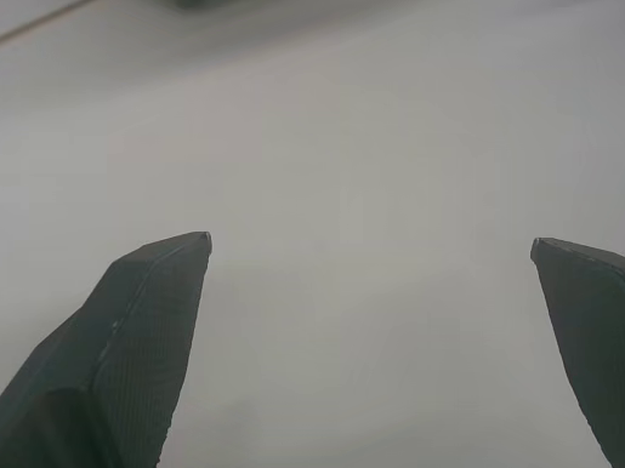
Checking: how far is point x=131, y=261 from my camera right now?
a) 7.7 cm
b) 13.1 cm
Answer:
a
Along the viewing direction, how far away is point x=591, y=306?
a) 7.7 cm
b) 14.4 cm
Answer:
a
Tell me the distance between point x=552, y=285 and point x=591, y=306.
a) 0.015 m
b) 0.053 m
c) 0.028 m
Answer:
a
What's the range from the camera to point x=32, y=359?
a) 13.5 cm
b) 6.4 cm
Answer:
b
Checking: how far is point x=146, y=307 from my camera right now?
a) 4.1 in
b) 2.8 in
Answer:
b
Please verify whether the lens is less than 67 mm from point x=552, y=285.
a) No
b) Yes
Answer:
a
